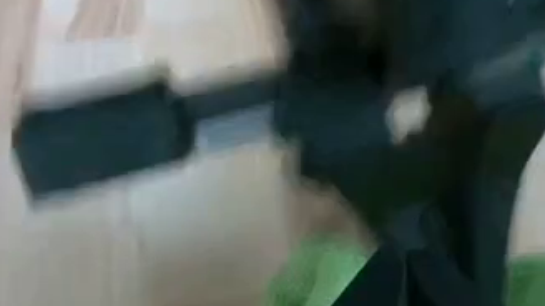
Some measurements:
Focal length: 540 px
nearer the camera, point (122, 90) or point (539, 260):
Point (122, 90).
shallower of point (115, 233) and point (220, 87):
Point (220, 87).
far object point (127, 203) vs point (85, 127):
Point (127, 203).
point (188, 25) depth value:
265 millimetres.
d(point (539, 260), point (127, 203)):
151 millimetres.
3D distance between point (188, 25) and point (122, 90):
150 millimetres.
